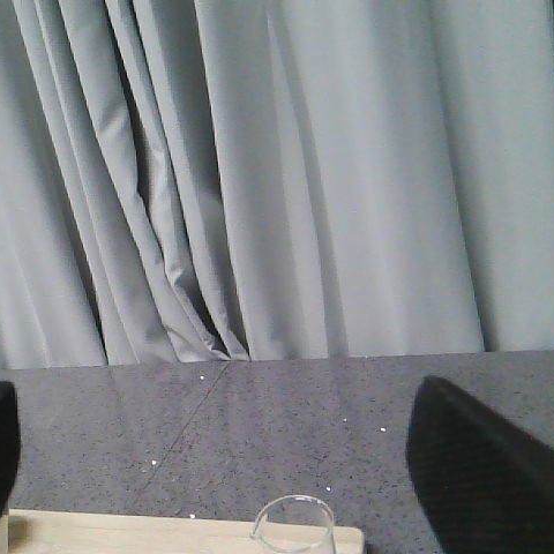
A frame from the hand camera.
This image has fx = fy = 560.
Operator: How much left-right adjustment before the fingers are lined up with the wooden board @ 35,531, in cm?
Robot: Something like 15.5 cm to the left.
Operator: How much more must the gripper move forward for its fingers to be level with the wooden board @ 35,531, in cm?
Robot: 27.4 cm along the approach axis.
